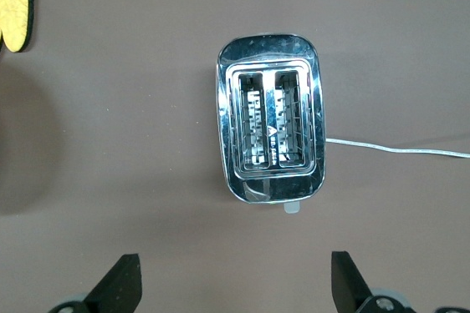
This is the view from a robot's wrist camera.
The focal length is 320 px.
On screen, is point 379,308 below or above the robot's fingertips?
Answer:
Point 379,308 appears below the robot's fingertips in the shot.
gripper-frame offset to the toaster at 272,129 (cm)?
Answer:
3.5 cm to the right, 3.9 cm up and 31.8 cm forward from the fingertips.
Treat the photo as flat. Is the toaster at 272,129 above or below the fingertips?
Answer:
In the photo, the toaster at 272,129 is above the fingertips.
